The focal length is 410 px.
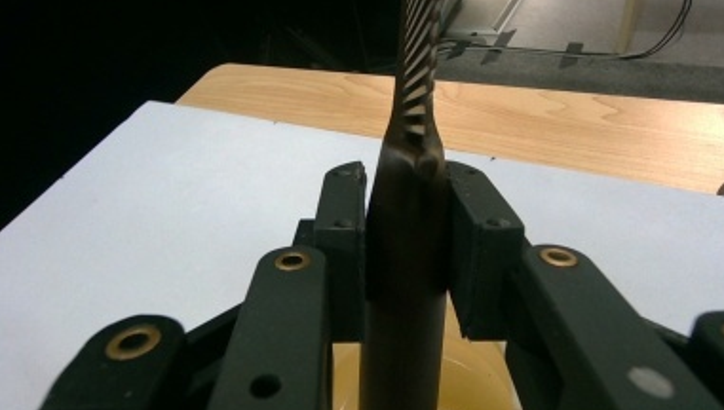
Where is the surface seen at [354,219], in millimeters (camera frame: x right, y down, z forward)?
(-1, 3, 83)

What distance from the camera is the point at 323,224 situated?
8.1cm

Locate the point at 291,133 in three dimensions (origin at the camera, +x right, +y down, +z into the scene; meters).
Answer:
(-0.060, -0.062, 0.359)

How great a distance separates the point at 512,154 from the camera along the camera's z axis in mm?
303

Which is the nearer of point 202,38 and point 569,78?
point 202,38

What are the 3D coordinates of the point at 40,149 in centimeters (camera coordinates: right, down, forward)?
(-57.0, -10.0, 74.3)

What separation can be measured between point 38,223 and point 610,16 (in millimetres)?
1734

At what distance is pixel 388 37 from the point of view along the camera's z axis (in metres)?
1.361

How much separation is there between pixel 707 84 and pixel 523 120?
3.982 ft

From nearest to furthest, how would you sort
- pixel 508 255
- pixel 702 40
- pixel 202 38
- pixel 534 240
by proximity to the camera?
pixel 508 255, pixel 534 240, pixel 202 38, pixel 702 40

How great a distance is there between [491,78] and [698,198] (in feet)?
4.259

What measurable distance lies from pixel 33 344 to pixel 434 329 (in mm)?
319

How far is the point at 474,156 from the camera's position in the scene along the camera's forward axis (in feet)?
0.938

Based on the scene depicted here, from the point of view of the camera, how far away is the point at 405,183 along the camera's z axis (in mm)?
86

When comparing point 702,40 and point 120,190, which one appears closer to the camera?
point 120,190

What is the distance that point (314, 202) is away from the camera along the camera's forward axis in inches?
11.82

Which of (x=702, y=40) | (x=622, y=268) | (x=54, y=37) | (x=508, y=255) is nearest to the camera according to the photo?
(x=508, y=255)

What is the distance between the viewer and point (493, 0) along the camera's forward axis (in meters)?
1.728

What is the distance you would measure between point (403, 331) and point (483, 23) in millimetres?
1791

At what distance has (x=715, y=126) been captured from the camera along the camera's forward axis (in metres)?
0.270

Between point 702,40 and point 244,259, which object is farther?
point 702,40

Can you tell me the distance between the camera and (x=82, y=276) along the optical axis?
12.53 inches

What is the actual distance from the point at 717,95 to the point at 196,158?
4.496ft
